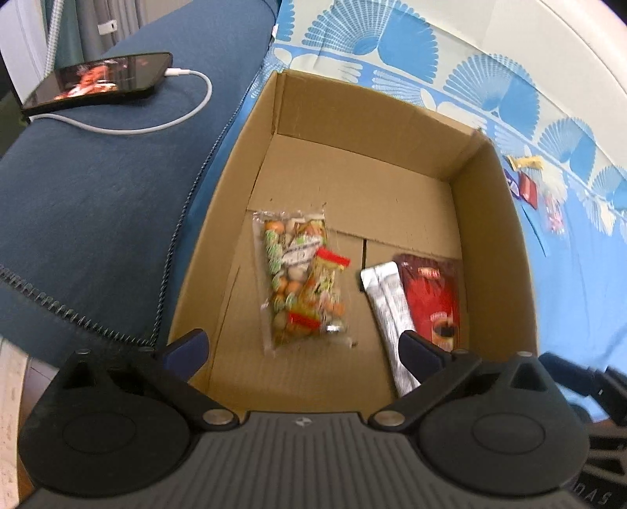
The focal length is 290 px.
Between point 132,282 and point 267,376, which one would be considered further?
point 267,376

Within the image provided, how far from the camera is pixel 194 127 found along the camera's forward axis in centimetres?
25.3

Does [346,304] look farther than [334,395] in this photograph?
Yes

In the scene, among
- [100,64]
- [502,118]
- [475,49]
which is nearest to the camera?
[100,64]

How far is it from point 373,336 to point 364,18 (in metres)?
0.551

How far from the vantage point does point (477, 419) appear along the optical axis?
0.171ft

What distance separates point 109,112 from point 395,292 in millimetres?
319

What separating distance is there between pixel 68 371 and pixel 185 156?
0.235 meters

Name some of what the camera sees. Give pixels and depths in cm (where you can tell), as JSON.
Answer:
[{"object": "cardboard box", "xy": [505, 219], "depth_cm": 26.4}, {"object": "red coffee pouch", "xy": [434, 298], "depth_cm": 29.5}, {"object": "clear candy bag", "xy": [299, 280]}, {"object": "silver stick sachet", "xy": [386, 309], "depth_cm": 27.7}]

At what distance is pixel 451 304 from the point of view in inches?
11.64

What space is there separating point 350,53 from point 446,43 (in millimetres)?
204

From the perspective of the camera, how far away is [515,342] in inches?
8.41

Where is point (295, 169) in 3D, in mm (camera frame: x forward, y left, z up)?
(343, 14, 112)

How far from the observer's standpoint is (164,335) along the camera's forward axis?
0.794ft

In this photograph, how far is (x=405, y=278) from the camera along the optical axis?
30.1 centimetres

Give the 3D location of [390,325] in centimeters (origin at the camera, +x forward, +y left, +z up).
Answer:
(26.9, -8.0, -6.2)

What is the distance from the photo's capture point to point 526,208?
1.453 ft

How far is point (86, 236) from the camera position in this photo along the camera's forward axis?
162 millimetres
